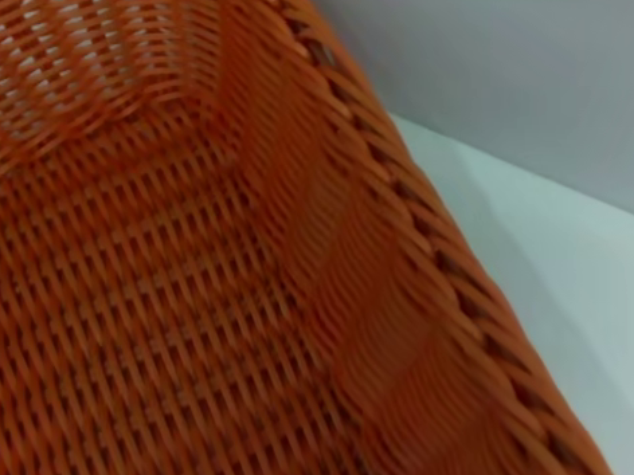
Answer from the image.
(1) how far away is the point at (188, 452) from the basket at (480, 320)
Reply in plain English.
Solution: About 11.6 cm, straight-line.
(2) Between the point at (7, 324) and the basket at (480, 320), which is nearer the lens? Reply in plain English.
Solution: Closer: the basket at (480, 320)
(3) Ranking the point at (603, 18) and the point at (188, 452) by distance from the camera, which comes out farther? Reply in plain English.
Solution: the point at (188, 452)
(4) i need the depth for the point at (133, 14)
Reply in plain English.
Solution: About 29.7 cm.
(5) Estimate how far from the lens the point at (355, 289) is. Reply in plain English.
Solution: 23.9 cm or so.
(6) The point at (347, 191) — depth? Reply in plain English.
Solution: Looks like 22.8 cm.
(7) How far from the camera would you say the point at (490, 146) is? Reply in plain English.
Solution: Depth: 30.4 cm.
